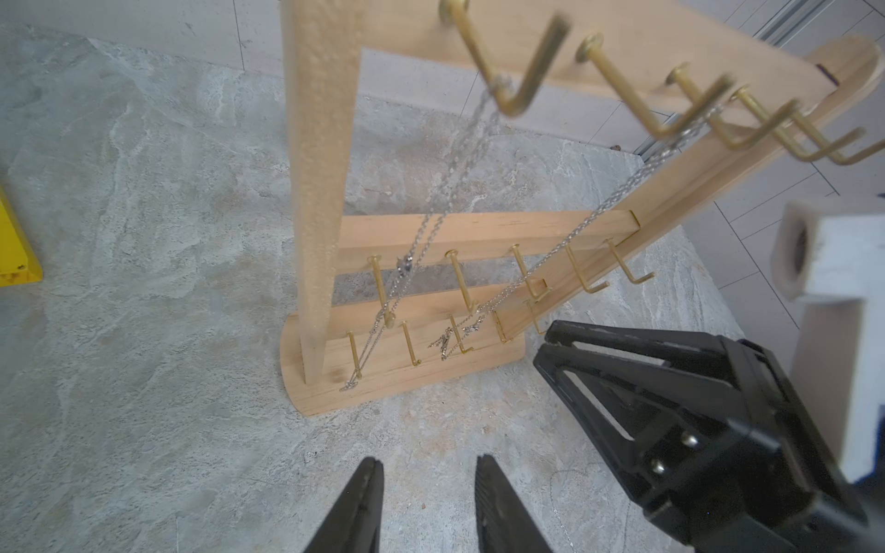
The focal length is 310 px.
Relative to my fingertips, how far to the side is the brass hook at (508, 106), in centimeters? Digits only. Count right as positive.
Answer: +1.3
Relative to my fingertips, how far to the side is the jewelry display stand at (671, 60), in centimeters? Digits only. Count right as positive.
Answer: +6.8
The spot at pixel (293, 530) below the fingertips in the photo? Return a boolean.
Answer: true
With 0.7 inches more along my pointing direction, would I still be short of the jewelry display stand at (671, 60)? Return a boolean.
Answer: true
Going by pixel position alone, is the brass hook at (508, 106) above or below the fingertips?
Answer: above
